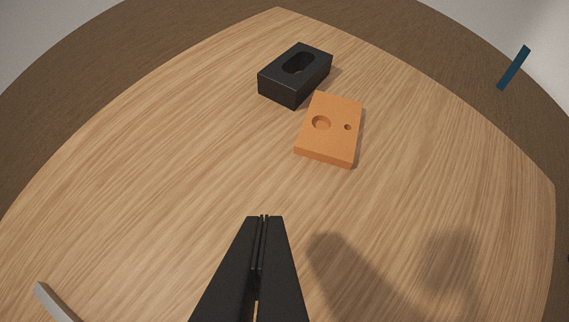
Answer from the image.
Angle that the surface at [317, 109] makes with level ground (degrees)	0°
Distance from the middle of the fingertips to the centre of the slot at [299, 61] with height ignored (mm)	160 mm
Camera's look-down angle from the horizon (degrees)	59°
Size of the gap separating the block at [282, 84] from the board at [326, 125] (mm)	5 mm
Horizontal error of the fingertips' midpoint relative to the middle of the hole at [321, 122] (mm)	104 mm
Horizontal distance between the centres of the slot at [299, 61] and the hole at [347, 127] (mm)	76 mm
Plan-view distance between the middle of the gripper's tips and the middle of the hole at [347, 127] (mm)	111 mm
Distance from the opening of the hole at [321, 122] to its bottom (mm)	7 mm
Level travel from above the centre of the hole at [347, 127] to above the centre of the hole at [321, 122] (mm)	22 mm
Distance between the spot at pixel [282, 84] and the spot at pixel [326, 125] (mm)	49 mm
